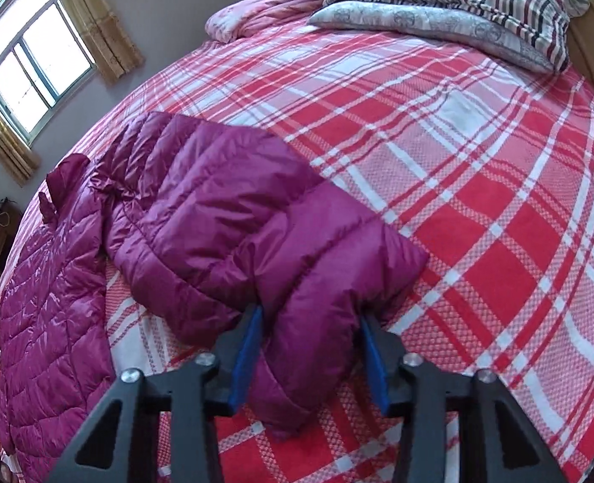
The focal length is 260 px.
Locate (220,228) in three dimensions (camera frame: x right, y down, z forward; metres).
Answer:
(-0.038, -0.006, 0.124)

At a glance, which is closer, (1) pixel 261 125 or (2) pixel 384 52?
(1) pixel 261 125

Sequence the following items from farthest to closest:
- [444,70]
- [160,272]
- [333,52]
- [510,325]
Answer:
[333,52]
[444,70]
[160,272]
[510,325]

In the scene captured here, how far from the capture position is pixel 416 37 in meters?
0.286

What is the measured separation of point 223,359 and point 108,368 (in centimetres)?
13.5

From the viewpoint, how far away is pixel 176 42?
1412 millimetres

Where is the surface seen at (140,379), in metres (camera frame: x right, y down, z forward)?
(-0.050, 0.043, 0.062)

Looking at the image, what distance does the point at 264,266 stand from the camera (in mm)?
111

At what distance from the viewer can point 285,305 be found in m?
0.106

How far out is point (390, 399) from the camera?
0.200 ft

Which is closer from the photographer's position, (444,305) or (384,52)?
(444,305)

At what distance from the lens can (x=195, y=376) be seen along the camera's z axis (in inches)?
2.61

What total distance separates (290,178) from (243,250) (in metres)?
0.047

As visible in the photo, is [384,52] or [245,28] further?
[245,28]

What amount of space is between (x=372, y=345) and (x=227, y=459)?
0.097 meters

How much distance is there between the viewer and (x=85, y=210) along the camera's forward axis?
224 mm

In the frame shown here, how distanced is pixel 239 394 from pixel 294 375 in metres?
0.030

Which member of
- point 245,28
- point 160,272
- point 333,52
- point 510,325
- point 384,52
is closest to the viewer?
point 510,325

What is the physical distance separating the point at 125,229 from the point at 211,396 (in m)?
0.198

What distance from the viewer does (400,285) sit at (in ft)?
0.350

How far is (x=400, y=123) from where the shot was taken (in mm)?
182

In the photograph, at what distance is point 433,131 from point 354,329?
0.163 m

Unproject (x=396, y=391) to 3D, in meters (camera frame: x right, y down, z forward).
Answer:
(0.029, 0.045, 0.064)
